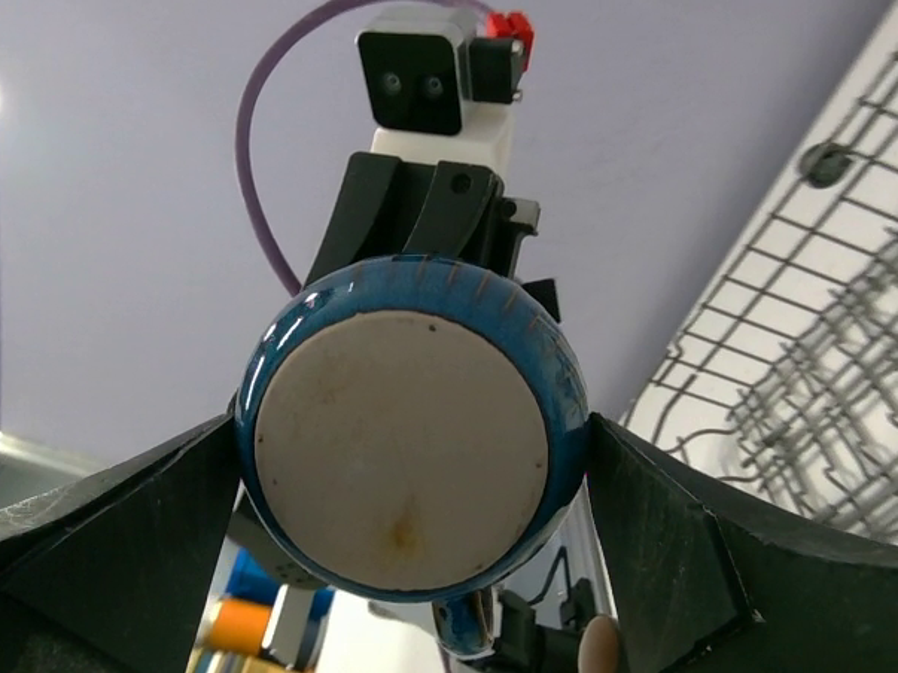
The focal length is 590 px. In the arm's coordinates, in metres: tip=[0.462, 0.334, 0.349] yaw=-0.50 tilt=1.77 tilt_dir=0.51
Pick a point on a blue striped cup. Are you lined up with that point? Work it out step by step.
Blue striped cup: pixel (405, 447)
Where the gripper would land if lowered vertically: right of the image
Offset right in the image: about 0.005 m (as if seen from straight overhead; perspective puts the point's pixel left of the landing spot)
Offset up in the image: about -0.024 m
Image right, in the arm's axes = (cos(yaw), sin(yaw)) = (cos(-0.50), sin(-0.50)) = (0.878, -0.479)
Image up, in the arm's axes = (-sin(yaw), cos(yaw)) = (0.479, 0.878)
Move = offset right * image right + offset up * image up = 0.005 * (0.878, -0.479) + (-0.024) * (0.479, 0.878) = (-0.007, -0.023) m
Goal = tip + move = (0.462, 0.334) + (-0.007, -0.023) = (0.455, 0.311) m
Length of the move = sqrt((-0.007)^2 + (-0.023)^2) = 0.024 m
Lined up (within 0.02 m)? 0.024 >= 0.02, so no
